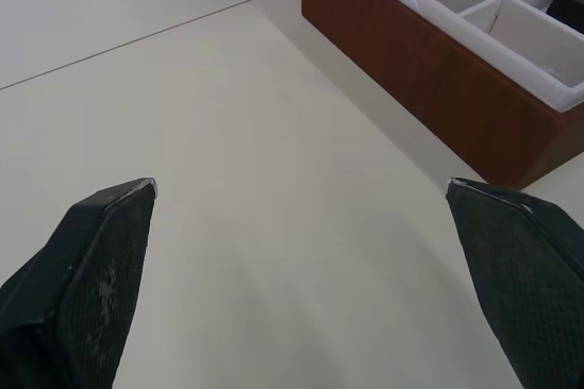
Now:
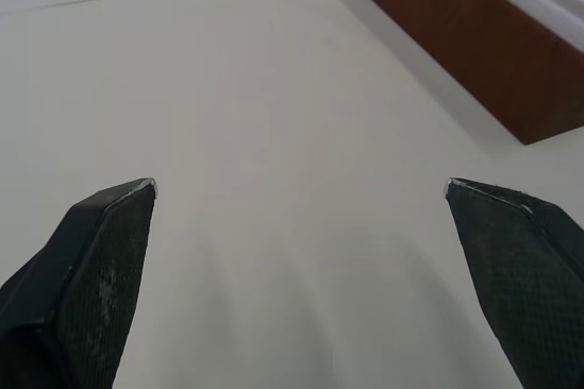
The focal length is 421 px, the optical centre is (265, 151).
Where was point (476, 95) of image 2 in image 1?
[447, 141]
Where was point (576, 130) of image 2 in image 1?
[557, 167]
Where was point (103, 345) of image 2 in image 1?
on the gripper
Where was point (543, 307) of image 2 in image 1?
on the gripper
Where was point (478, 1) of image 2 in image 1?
[435, 47]
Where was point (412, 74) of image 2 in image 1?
[377, 123]
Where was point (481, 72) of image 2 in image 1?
[450, 120]
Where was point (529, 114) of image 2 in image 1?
[506, 167]
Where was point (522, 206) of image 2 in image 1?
on the gripper
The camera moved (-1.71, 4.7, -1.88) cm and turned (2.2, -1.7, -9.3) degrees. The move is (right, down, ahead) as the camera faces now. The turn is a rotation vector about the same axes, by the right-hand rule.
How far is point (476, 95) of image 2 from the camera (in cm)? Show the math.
Same point in image 1: (447, 141)
Lens distortion: small
With the camera's turn undone = (447, 141) rotated by (-2.2, 1.7, 9.3) degrees = (460, 188)
Shift in y = 188 - 95 = 93 px
Pixels from centre = 188 - 151 = 37 px
Depth = (focal length * move down - pixels from centre * move ahead) / shift = (421 * 4.7 - 37 * (-1.88)) / 93 = (1978.7 - (-69.56)) / 93 = 2048.26 / 93 = 22.0 cm
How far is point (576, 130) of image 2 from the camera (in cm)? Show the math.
Same point in image 1: (557, 167)
Lens distortion: small
With the camera's turn undone = (557, 167) rotated by (-2.2, 1.7, 9.3) degrees = (569, 233)
Shift in y = 233 - 130 = 103 px
Pixels from centre = 233 - 151 = 82 px
Depth = (focal length * move down - pixels from centre * move ahead) / shift = (421 * 4.7 - 82 * (-1.88)) / 103 = (1978.7 - (-154.16)) / 103 = 2132.86 / 103 = 20.7 cm
